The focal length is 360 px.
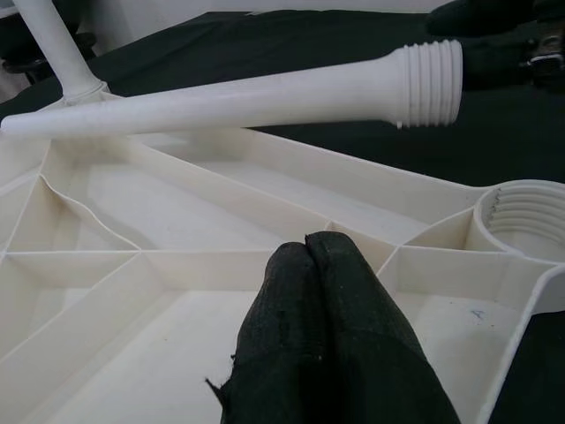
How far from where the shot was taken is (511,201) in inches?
6.53

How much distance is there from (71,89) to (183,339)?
36.9 centimetres

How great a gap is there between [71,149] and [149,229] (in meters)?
0.160

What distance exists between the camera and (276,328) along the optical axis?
6.2 centimetres

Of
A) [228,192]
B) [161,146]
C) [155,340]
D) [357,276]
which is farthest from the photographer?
[161,146]

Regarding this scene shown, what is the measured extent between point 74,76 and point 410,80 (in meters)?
0.389

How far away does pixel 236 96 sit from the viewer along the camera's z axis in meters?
0.222

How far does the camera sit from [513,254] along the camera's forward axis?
133mm

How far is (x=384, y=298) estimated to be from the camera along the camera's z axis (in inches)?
2.65

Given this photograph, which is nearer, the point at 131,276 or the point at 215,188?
the point at 131,276

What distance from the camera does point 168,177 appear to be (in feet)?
0.885

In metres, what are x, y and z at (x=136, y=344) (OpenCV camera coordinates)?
(-0.072, 0.064, 0.172)

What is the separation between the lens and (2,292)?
193mm

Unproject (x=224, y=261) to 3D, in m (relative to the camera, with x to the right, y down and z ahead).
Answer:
(-0.029, 0.024, 0.171)

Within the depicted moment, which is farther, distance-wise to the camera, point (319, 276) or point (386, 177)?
point (386, 177)

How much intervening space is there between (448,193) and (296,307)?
135 mm

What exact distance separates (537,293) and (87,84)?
46.6 cm

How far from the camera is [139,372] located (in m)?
0.162

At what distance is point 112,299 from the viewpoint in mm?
175

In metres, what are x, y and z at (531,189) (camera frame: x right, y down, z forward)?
(0.110, -0.010, 0.159)

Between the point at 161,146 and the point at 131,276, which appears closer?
the point at 131,276

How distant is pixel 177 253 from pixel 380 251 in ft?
0.316

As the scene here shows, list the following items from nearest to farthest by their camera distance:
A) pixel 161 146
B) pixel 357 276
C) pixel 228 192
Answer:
pixel 357 276, pixel 228 192, pixel 161 146
